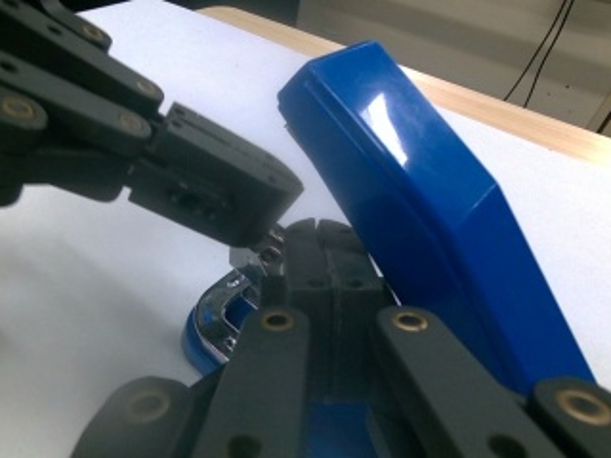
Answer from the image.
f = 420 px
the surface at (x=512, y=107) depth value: 0.354 m
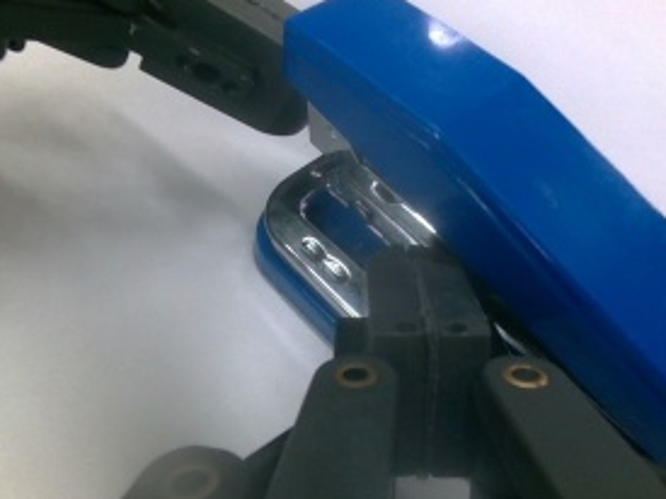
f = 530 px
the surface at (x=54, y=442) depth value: 0.113 m
